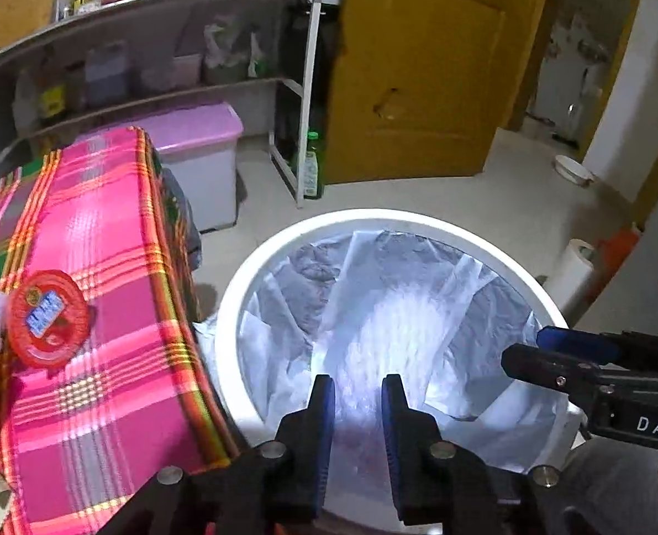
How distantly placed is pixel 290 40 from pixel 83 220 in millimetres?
1114

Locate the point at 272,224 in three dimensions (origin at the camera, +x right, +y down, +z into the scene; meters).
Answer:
(-0.182, -0.137, 1.071)

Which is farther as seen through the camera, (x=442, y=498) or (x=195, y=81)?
(x=195, y=81)

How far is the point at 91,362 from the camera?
13.1 centimetres

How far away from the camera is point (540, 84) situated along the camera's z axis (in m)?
2.20

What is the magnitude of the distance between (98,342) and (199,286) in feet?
2.48

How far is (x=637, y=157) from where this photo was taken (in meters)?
1.46

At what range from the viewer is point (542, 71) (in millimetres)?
2117

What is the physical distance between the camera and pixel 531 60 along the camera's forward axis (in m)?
1.97

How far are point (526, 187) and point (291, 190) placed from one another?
48.19 inches

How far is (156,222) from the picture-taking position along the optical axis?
0.723 feet

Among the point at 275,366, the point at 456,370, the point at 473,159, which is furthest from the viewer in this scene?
the point at 473,159

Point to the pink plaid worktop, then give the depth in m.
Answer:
(106, 252), 0.186 m

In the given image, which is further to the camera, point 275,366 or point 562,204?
point 562,204

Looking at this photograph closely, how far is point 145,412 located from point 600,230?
1961mm

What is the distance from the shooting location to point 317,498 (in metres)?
0.06

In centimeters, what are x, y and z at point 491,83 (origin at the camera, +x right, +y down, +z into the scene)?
(65.8, -79.7, 116.6)

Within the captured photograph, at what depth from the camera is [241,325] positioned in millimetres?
200
